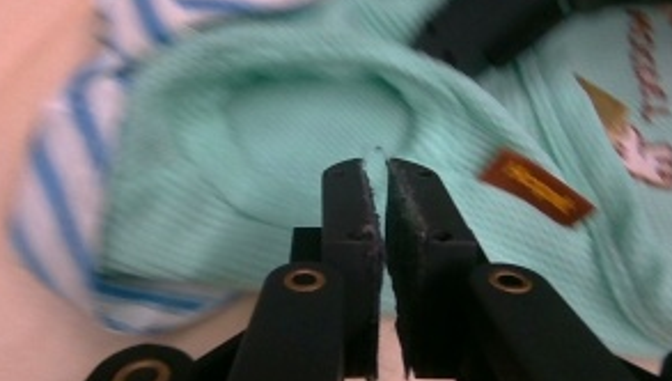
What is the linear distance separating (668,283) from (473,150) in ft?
0.218

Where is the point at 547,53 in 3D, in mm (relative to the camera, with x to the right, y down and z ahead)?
(67, -43, 156)

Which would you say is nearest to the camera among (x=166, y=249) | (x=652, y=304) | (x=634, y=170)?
(x=166, y=249)

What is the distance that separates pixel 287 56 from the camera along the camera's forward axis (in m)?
0.120

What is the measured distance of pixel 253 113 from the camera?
133mm

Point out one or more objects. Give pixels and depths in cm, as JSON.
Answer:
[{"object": "orange tag", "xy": [537, 189], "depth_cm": 13.5}, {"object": "garment", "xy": [306, 111], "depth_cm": 13.6}]

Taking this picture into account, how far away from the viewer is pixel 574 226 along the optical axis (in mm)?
141

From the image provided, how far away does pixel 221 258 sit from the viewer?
113 millimetres

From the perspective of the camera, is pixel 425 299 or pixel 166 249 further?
pixel 166 249

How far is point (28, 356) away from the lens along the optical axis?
124 millimetres

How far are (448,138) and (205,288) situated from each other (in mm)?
73

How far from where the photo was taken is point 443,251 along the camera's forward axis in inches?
2.94

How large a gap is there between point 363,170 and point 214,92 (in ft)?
0.158

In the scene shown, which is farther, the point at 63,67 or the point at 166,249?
the point at 63,67

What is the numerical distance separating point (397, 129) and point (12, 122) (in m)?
0.109

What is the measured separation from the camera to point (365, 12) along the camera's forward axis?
0.482 ft

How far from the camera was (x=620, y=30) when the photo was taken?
17.1 centimetres

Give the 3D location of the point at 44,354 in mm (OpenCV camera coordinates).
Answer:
(-73, 41, 125)
